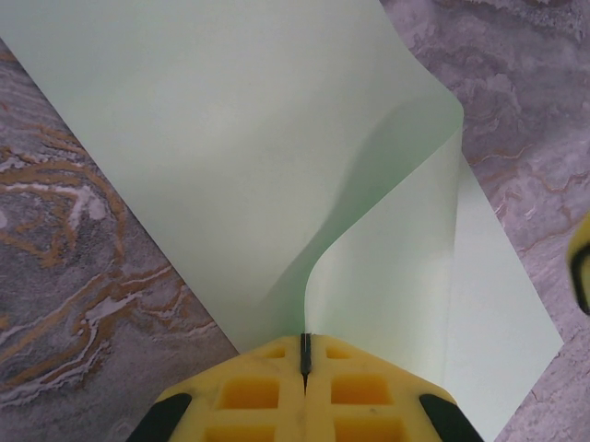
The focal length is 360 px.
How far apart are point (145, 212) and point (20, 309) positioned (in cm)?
3.1

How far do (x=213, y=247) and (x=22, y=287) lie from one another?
4.0 cm

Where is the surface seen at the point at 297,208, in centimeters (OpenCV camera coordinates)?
(-0.1, -0.4, 9.8)

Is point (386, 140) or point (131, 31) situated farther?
point (386, 140)

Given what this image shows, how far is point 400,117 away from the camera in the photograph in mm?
113

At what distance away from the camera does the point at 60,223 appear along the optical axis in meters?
0.077

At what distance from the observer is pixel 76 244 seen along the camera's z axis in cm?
7.7

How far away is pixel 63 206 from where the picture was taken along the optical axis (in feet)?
0.252

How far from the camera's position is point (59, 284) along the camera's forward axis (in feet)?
0.249

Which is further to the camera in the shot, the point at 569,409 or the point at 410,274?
the point at 569,409

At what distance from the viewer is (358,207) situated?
0.105 metres

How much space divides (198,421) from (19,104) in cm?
7.3

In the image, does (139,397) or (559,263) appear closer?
(139,397)

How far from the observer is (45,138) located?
0.076 metres

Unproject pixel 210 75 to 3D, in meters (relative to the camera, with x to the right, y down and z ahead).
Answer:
(-0.022, -0.037, 0.090)

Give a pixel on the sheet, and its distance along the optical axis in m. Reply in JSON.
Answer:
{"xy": [230, 138], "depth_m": 0.092}

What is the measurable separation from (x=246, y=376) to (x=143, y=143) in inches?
2.22

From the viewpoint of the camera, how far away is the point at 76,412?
0.076 meters
